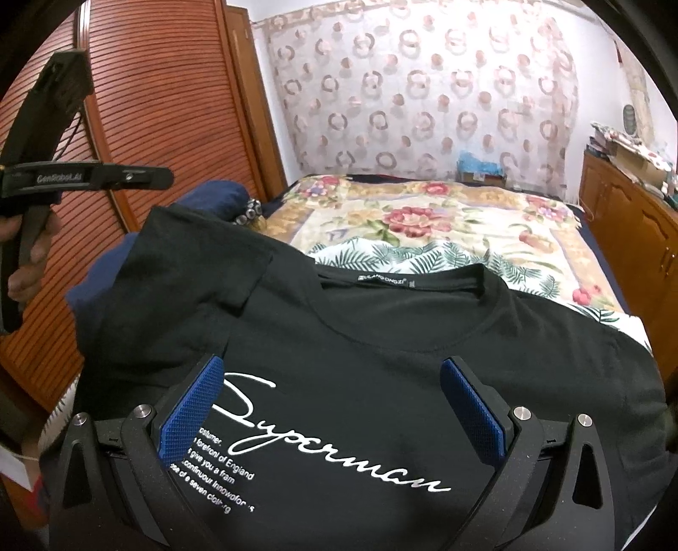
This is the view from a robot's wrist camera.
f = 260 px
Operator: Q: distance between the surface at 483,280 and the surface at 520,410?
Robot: 179 mm.
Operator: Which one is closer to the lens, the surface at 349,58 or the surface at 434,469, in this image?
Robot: The surface at 434,469.
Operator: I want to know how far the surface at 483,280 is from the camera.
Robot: 216 mm.
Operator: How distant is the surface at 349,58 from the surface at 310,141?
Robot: 758 mm.
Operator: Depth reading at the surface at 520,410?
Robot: 62 mm.
